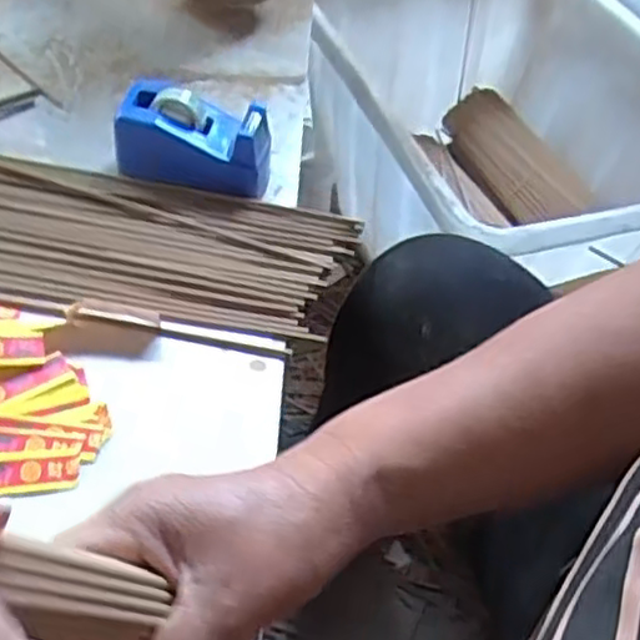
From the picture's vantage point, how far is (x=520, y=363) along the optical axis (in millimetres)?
307

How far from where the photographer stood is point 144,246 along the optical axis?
51.1 cm

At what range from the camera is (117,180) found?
1.801 feet

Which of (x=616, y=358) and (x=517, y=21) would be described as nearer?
(x=616, y=358)

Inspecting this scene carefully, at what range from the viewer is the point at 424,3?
1158 millimetres

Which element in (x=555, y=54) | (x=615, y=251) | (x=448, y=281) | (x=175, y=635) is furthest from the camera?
(x=555, y=54)

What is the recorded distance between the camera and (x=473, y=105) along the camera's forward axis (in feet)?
3.922

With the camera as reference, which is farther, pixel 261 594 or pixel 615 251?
pixel 615 251

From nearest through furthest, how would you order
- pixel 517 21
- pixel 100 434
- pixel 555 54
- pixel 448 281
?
pixel 100 434 < pixel 448 281 < pixel 555 54 < pixel 517 21

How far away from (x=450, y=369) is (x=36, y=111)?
0.434 metres

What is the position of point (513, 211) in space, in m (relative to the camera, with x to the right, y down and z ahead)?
(0.260, -0.142, 1.123)

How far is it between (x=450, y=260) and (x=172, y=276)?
0.568ft

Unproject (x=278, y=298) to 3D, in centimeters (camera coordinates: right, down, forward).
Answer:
(-2.5, -1.1, 49.2)

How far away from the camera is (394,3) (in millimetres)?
1148

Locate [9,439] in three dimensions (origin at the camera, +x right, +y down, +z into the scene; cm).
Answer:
(-16.0, 6.2, 40.5)

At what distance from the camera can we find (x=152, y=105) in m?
0.538

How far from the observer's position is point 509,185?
1.132m

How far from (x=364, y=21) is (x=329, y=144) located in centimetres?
22.7

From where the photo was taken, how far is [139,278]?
0.495 m

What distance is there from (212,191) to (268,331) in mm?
119

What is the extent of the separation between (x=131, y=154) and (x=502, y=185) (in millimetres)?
706

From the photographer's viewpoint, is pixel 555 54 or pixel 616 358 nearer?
pixel 616 358

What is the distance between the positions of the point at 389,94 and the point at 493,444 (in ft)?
3.495
